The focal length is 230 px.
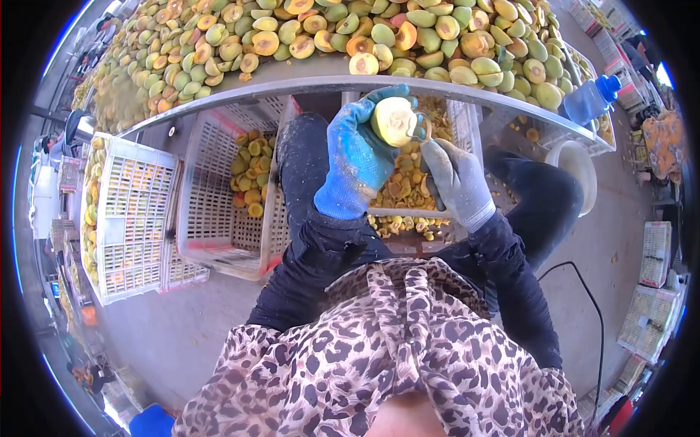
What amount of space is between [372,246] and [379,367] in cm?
27.9

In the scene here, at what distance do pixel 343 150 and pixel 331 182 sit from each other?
0.038 metres

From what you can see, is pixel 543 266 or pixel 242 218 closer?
pixel 543 266

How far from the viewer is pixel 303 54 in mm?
397

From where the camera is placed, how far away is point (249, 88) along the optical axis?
37.2 centimetres

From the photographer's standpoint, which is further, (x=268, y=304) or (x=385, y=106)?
(x=268, y=304)

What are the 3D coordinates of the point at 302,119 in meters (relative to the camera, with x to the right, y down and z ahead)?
(-0.099, -0.180, 0.388)

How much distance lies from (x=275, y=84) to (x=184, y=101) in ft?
1.033

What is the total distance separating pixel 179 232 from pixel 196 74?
1.532 feet

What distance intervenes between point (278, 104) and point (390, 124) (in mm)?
535

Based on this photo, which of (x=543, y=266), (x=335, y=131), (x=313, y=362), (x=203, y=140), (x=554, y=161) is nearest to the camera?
(x=313, y=362)

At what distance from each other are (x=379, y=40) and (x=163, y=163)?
687mm

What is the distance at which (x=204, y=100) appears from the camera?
15.33 inches

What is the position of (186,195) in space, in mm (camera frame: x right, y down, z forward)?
(-524, -62, 550)

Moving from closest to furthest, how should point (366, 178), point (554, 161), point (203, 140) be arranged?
point (366, 178) < point (554, 161) < point (203, 140)

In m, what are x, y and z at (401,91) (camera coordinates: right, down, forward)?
(0.055, -0.149, 0.235)

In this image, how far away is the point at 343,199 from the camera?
243mm

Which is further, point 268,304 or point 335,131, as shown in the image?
point 268,304

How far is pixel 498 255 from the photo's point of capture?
0.223 m

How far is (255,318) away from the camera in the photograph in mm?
250

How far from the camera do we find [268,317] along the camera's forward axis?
0.829 ft

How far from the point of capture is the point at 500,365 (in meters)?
0.133

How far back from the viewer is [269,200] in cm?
50.8
